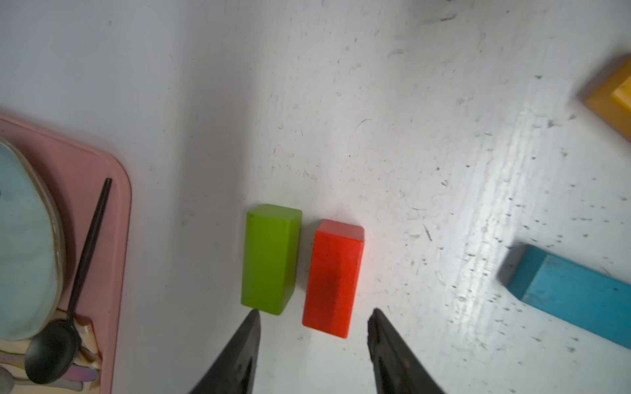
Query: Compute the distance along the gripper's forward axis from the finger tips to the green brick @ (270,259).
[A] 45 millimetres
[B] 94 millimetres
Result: A
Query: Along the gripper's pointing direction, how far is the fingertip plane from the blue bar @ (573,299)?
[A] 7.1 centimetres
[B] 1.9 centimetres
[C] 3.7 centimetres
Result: B
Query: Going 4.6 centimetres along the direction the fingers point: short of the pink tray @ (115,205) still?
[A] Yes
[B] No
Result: A
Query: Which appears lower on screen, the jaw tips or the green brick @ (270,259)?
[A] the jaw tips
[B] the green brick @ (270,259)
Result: A
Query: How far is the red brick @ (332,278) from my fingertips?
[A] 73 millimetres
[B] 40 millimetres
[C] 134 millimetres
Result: B
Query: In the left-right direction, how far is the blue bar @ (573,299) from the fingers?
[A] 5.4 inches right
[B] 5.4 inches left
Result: A
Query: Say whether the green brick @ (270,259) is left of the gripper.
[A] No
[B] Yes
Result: B
